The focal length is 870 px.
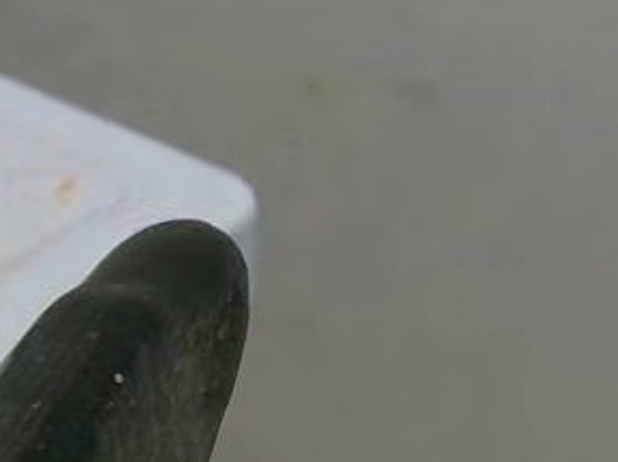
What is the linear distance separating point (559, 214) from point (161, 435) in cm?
41.8

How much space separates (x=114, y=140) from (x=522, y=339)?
0.286 m

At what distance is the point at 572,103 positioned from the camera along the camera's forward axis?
43.6 centimetres

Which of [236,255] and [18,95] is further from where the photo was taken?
[18,95]

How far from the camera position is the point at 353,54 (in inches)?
19.67

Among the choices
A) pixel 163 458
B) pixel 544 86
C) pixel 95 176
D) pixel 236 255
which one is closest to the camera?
pixel 163 458

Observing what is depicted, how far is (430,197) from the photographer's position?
51.1cm

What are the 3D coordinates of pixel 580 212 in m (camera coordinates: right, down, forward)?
(0.148, -0.010, 0.459)

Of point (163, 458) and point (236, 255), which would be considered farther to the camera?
point (236, 255)

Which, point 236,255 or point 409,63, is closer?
point 236,255

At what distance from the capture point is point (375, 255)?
554 mm

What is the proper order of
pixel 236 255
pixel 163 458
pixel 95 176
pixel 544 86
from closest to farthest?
1. pixel 163 458
2. pixel 236 255
3. pixel 95 176
4. pixel 544 86

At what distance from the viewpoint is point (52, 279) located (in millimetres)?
270

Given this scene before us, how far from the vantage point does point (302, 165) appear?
0.555 m

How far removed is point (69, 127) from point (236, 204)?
0.263 feet

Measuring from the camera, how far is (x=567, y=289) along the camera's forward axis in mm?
485

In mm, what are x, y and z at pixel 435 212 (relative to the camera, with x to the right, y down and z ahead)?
(75, -11, 514)

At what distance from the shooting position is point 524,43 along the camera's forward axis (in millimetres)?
437

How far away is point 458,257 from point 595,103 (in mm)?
135

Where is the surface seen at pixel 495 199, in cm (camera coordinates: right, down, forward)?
(10.6, -1.8, 48.7)

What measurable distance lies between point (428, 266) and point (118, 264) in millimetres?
451

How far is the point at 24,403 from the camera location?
0.227 feet

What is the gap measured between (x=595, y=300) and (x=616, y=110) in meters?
0.116
